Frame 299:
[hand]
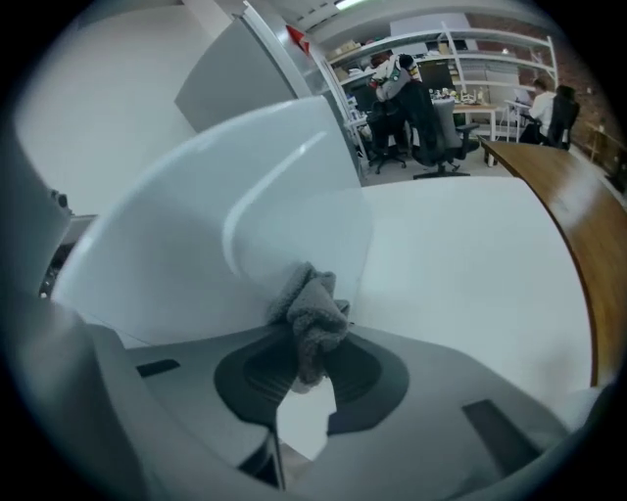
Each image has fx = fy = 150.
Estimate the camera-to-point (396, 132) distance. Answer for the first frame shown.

1.38 m

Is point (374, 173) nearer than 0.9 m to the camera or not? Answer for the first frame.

no

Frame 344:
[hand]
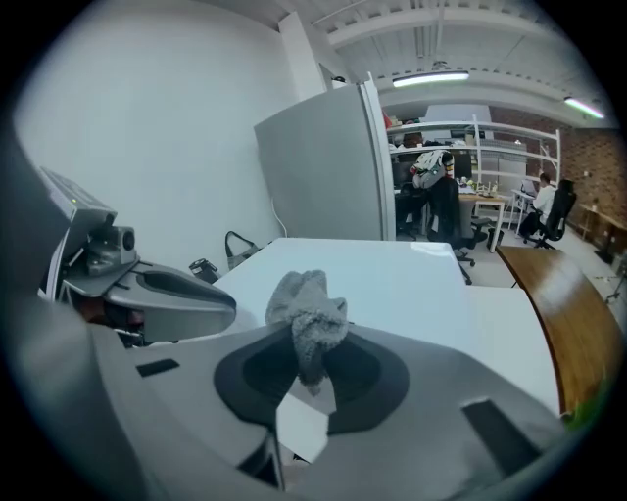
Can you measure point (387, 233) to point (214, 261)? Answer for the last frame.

0.74 m

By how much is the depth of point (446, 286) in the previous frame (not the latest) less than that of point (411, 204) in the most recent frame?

1.50 m

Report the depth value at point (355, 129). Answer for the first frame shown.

1.81 m

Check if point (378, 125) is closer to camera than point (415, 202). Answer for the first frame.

no

